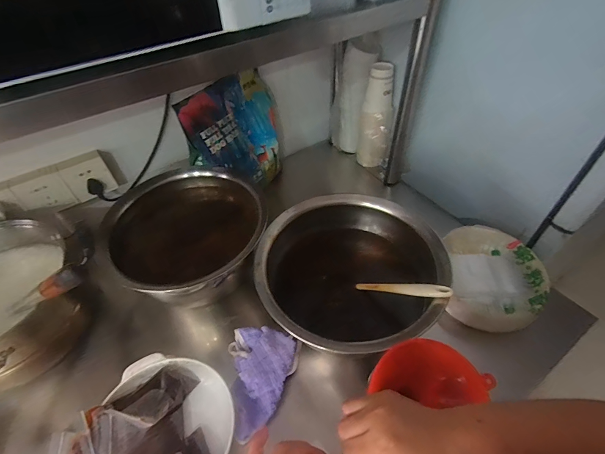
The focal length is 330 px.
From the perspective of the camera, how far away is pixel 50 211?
0.709 meters

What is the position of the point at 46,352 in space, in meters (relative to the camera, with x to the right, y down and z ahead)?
(-0.453, 0.222, 0.576)

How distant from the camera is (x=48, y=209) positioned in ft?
2.314

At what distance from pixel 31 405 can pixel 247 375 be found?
0.380 meters

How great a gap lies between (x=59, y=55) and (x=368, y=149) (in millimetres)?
728

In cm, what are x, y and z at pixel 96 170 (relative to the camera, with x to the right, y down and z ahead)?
(-45.0, -12.2, 71.0)

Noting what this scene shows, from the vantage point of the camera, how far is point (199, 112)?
2.244 ft

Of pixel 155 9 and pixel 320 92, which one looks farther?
pixel 320 92

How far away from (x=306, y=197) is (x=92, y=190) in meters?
0.656

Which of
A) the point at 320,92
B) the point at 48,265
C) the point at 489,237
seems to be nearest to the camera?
the point at 48,265

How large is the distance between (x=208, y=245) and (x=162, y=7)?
50.0 centimetres

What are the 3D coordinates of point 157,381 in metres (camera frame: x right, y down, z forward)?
(-0.245, 0.261, 0.550)

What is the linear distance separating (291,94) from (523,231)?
708mm

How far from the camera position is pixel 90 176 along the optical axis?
2.323 feet

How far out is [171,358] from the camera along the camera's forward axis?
0.565m

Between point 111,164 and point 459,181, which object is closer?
point 111,164

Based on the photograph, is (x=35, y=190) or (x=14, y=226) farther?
(x=35, y=190)

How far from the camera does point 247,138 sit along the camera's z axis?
0.772 metres

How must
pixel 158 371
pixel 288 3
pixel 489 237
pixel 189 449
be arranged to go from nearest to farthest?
pixel 288 3, pixel 189 449, pixel 158 371, pixel 489 237

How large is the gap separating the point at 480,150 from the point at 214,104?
588 millimetres

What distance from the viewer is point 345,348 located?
453 mm

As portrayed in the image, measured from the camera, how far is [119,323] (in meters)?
0.648

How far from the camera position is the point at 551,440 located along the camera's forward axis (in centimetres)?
29.1
